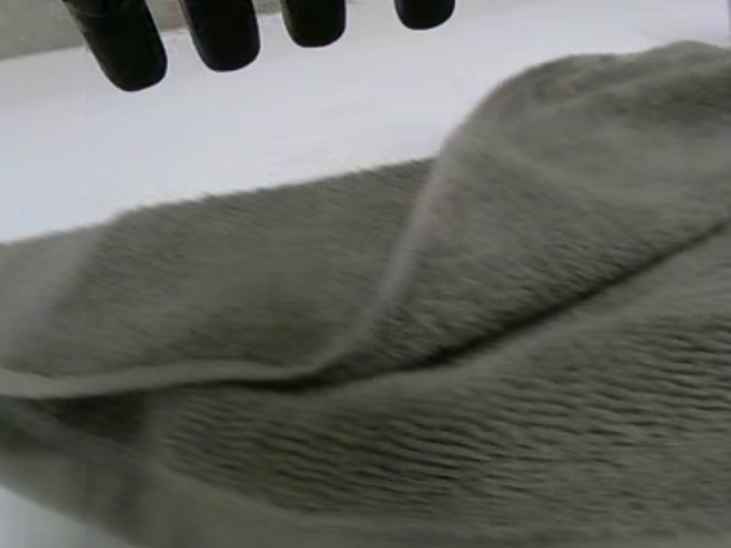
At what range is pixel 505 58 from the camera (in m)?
0.587

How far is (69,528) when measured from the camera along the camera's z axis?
195mm

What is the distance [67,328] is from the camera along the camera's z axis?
27.2 cm

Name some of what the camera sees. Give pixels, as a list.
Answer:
- towel (509, 371)

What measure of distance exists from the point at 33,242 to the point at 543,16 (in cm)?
52.2

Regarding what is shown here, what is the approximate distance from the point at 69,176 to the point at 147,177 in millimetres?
45

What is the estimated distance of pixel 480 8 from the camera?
0.726 m

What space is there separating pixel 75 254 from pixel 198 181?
0.083m

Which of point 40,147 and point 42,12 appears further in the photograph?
point 42,12

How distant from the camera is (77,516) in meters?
0.198

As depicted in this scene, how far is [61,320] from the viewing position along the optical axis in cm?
27.7

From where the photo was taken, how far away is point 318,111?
486 millimetres

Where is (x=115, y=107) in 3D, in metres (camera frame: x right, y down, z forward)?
(-0.164, -0.111, 0.518)

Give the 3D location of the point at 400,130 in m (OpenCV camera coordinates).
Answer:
(0.022, -0.086, 0.448)

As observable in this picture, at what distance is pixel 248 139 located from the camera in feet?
1.456

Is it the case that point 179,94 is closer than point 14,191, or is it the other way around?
point 14,191

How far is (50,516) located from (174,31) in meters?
0.595
